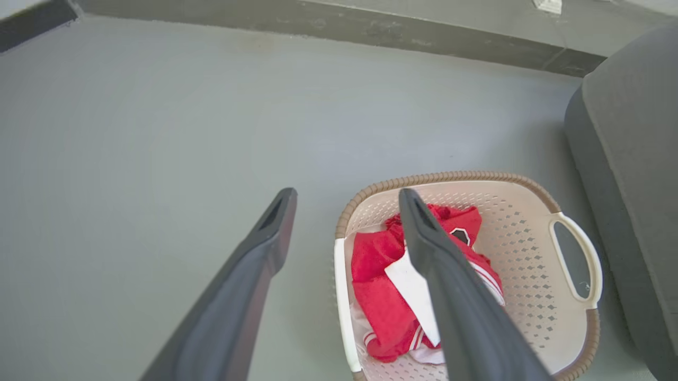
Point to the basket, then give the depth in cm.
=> x=529, y=221, 32 cm
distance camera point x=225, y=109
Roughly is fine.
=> About 43 cm.
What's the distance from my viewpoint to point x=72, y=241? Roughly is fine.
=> It's about 33 cm away.
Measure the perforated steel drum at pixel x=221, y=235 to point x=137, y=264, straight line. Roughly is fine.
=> No perforated steel drum in view, so I can't say.
